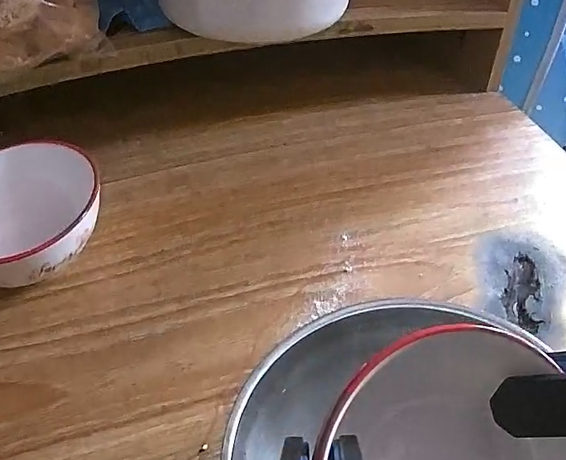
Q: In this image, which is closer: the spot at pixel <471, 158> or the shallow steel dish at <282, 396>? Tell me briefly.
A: The shallow steel dish at <282, 396> is closer to the camera.
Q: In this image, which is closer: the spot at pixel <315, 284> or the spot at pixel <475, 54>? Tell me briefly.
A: The spot at pixel <315, 284> is closer to the camera.
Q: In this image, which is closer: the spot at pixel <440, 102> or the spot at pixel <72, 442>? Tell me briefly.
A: The spot at pixel <72, 442> is closer to the camera.
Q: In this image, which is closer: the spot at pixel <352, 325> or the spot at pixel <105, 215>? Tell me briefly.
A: The spot at pixel <352, 325> is closer to the camera.
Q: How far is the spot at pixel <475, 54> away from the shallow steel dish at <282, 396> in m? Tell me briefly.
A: It comes to 0.344 m.
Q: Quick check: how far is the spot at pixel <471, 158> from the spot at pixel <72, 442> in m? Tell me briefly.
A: 0.286 m or so.
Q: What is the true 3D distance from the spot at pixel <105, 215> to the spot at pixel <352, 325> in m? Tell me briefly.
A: roughly 0.176 m
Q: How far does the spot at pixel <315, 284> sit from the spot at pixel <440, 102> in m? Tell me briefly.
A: They're about 0.203 m apart.
